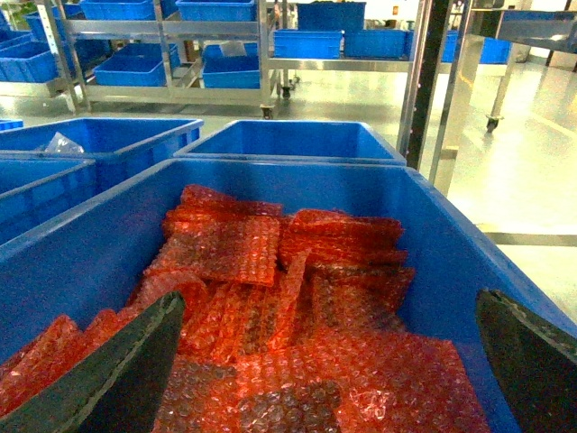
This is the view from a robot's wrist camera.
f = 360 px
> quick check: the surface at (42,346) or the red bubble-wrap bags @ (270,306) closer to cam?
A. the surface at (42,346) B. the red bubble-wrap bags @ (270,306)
A. the surface at (42,346)
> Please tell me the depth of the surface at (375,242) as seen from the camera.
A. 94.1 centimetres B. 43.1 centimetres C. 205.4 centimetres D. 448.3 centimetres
B. 43.1 centimetres
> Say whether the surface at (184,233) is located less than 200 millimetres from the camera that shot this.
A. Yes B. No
B. No
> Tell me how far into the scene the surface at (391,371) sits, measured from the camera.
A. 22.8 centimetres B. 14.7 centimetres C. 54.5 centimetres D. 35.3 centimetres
A. 22.8 centimetres
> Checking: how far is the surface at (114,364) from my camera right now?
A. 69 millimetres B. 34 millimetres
A. 69 millimetres
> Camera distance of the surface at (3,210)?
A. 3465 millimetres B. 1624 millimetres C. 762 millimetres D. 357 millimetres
D. 357 millimetres
